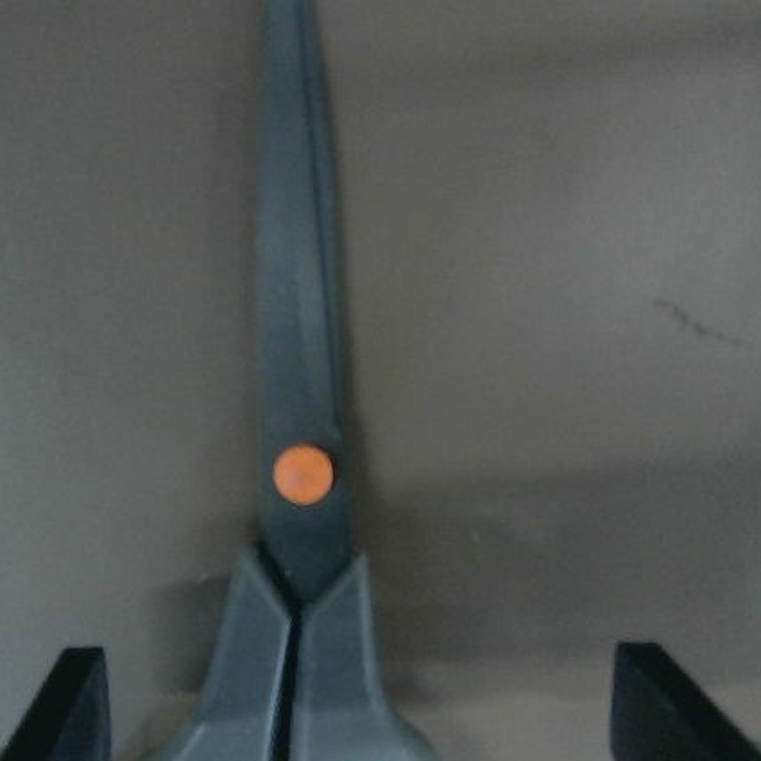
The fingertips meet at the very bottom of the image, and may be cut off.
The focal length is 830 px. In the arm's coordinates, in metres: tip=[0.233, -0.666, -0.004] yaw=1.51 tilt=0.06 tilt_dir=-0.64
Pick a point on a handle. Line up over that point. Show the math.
Handle: pixel (350, 738)
Going straight down, the gripper lands at: (354, 728)
Offset right in the image: about -0.001 m
Offset up in the image: about 0.007 m
Image right, in the arm's axes = (cos(yaw), sin(yaw)) = (cos(1.51), sin(1.51)) = (0.061, 0.998)
Image up, in the arm's axes = (-sin(yaw), cos(yaw)) = (-0.998, 0.061)
Move = offset right * image right + offset up * image up = -0.001 * (0.061, 0.998) + 0.007 * (-0.998, 0.061) = (-0.007, -0.001) m
New position = tip + move = (0.233, -0.666) + (-0.007, -0.001) = (0.226, -0.667) m
Distance to move = sqrt((-0.007)^2 + (-0.001)^2) = 0.007 m
Lined up to begin with (within 0.02 m)? 0.007 < 0.02, so yes
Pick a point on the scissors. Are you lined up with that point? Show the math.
Scissors: pixel (294, 717)
Going straight down, the gripper lands at: (354, 728)
Offset right in the image: about -0.011 m
Offset up in the image: about 0.010 m
Image right, in the arm's axes = (cos(yaw), sin(yaw)) = (cos(1.51), sin(1.51)) = (0.061, 0.998)
Image up, in the arm's axes = (-sin(yaw), cos(yaw)) = (-0.998, 0.061)
Move = offset right * image right + offset up * image up = -0.011 * (0.061, 0.998) + 0.010 * (-0.998, 0.061) = (-0.011, -0.010) m
New position = tip + move = (0.233, -0.666) + (-0.011, -0.010) = (0.222, -0.676) m
Distance to move = sqrt((-0.011)^2 + (-0.010)^2) = 0.015 m
Lined up (within 0.02 m)? 0.015 < 0.02, so yes
